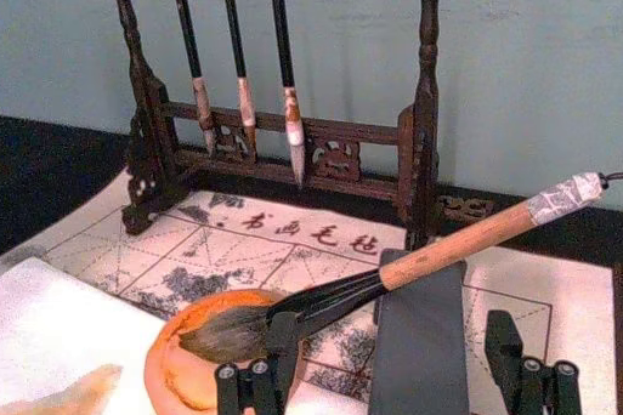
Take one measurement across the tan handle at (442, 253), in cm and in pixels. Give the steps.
True size ≈ 8.2 cm
Opposite edges: (381, 281), (529, 214)
Size in pixels = √((529 − 381)² + (281 − 214)²) = 162 px
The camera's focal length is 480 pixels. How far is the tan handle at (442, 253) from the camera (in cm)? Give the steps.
Depth = focal length × true size / size in pixels = 480 × 8.2 / 162 = 24.3 cm
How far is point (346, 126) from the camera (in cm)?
35.4
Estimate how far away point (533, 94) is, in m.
0.418
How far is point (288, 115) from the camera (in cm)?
35.1
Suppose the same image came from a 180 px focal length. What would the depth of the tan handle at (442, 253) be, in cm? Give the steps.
Depth = focal length × true size / size in pixels = 180 × 8.2 / 162 = 9.1 cm
